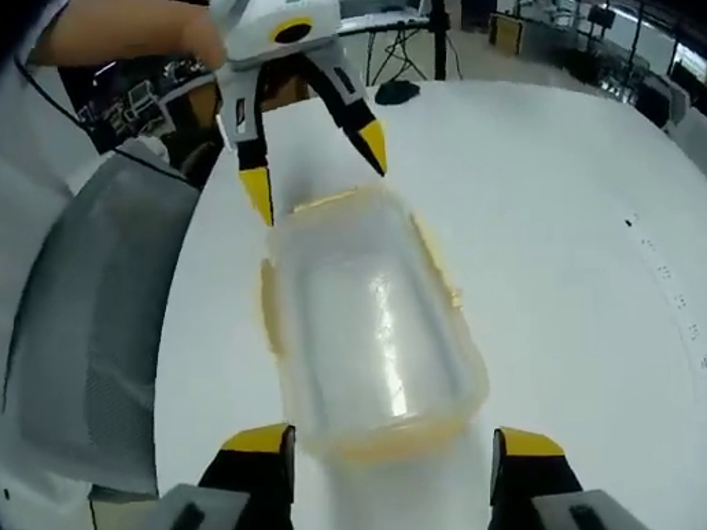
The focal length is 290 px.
the container at (367, 330) compared to the spot at (407, 142), nearer - the container at (367, 330)
the spot at (610, 390) distance from the container at (367, 330) - 22.3 centimeters
viewer distance to the spot at (346, 66) - 19.4 centimeters
